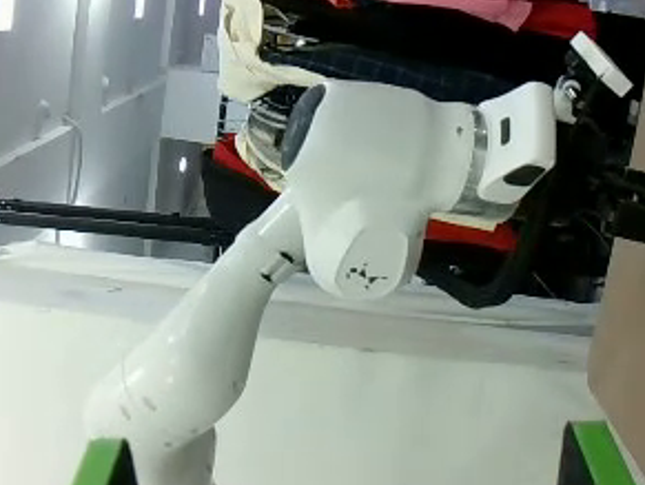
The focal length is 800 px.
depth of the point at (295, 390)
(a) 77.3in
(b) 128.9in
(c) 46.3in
(a)
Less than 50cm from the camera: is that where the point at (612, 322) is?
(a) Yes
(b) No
(b)
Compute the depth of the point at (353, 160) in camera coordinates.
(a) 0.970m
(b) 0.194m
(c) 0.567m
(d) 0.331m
(c)
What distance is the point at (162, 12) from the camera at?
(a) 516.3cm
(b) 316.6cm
(a)
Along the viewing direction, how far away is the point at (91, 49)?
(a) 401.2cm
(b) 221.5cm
(a)
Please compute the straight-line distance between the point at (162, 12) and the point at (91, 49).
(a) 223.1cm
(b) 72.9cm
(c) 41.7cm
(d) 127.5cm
(d)
